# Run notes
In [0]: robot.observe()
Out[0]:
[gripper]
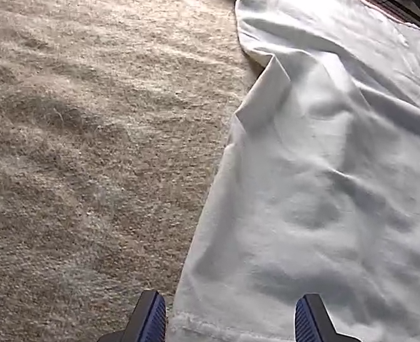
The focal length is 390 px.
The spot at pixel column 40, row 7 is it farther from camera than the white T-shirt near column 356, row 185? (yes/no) Yes.
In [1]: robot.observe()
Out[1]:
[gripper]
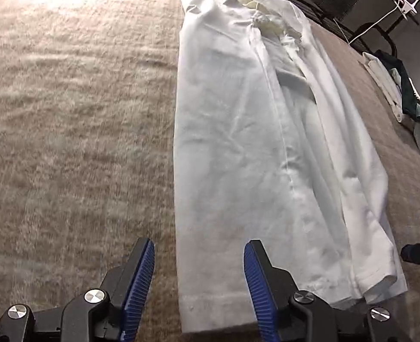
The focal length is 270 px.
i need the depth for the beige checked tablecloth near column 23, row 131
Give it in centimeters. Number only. 14.1
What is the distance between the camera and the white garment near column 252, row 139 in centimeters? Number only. 19.8
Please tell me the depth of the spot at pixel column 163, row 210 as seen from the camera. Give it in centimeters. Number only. 15.3
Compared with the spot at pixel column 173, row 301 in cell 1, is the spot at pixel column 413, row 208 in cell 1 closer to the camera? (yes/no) No.
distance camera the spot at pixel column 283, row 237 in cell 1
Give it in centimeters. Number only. 16.6
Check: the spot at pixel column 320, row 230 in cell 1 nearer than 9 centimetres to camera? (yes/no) No.
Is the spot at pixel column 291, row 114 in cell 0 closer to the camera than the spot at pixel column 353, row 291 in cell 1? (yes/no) No.
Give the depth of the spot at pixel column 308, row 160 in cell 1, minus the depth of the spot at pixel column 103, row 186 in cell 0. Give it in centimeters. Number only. 4.7
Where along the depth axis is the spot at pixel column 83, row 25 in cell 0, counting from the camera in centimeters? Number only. 24.0
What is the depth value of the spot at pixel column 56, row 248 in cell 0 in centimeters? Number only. 14.2
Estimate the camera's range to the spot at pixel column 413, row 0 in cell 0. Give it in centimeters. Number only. 101.1
